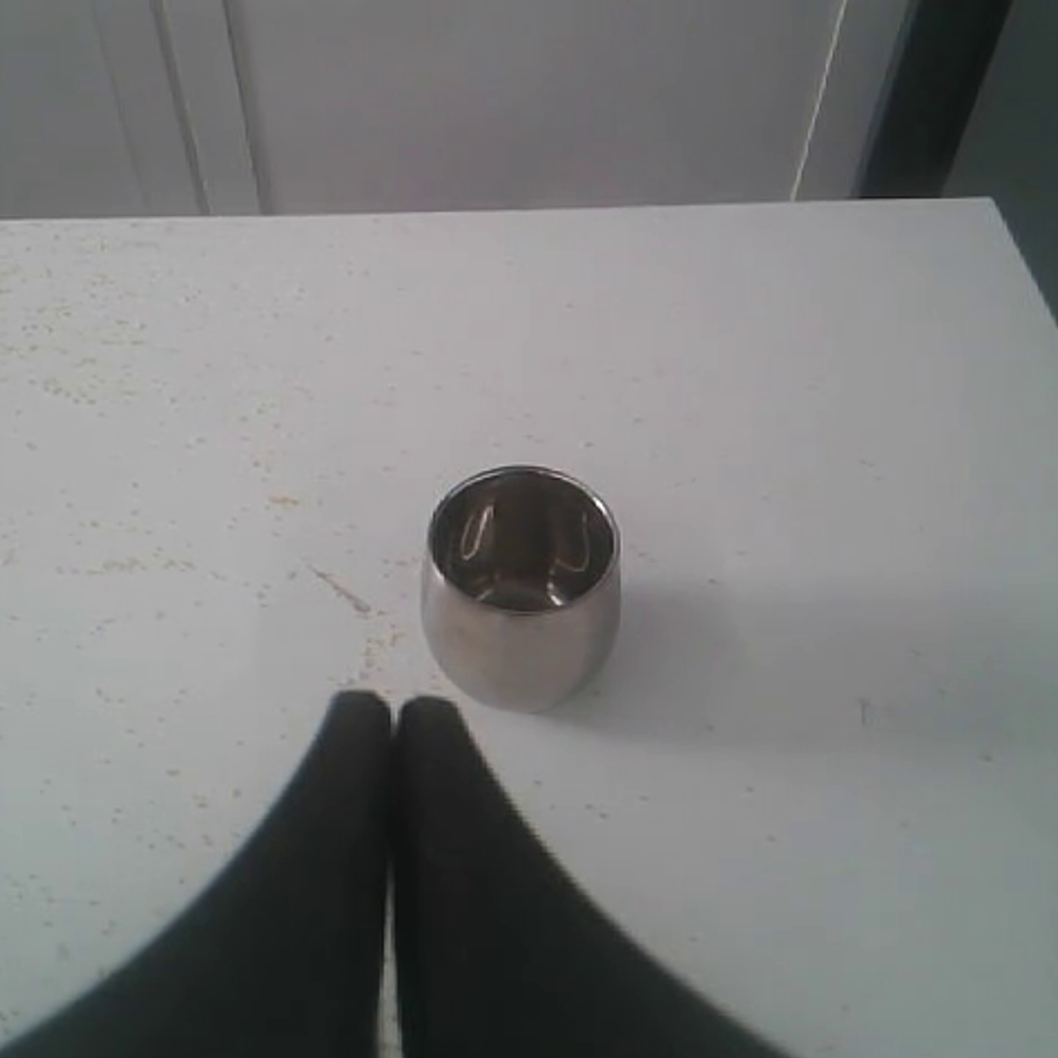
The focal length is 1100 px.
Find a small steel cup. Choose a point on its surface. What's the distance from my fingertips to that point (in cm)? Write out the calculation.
Where the fingertips would meet: pixel (389, 779), depth ≈ 12.0 cm
Small steel cup: pixel (523, 541), depth ≈ 45.4 cm
Ahead = object depth - fingertip depth = 45.4 - 12.0 = 33.4 cm
Right of the fingertips ≈ 5.4 cm
Down from the fingertips ≈ -0.9 cm
Straight-line distance = √(ahead² + right² + down²) = √(33.4² + 5.4² + (-0.9)²) = 33.8 cm
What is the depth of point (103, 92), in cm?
93.4
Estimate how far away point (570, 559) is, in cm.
44.0
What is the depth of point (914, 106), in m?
0.95
